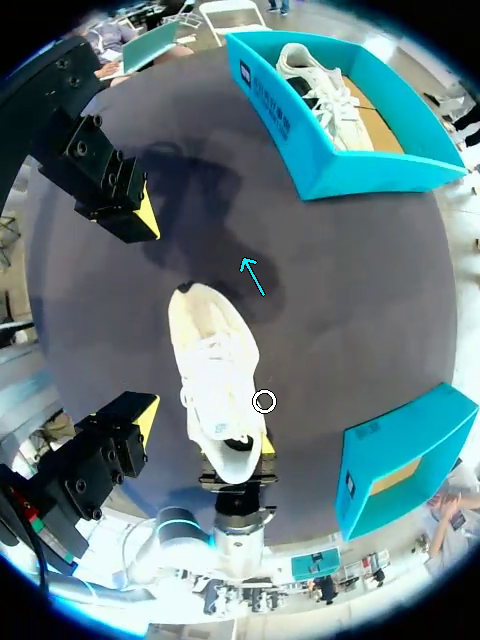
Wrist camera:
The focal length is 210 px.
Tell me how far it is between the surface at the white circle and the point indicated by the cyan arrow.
I'd say 8.9 in.

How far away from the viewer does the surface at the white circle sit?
Somewhere near 12.9 in.

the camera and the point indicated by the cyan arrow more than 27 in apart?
no

